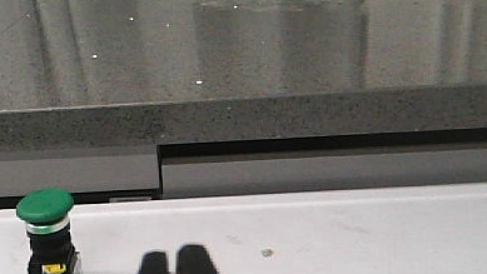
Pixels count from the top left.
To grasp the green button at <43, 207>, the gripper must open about 3.7 cm.
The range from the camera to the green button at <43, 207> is 41.1 cm.
